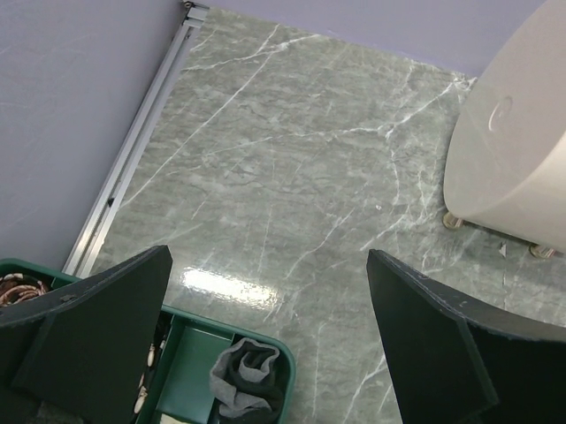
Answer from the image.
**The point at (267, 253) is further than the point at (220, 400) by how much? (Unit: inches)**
5 inches, approximately.

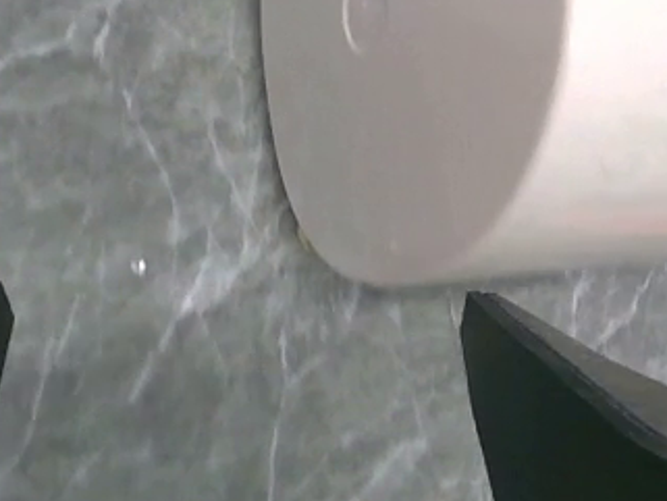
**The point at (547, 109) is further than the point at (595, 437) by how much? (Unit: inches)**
6 inches, approximately.

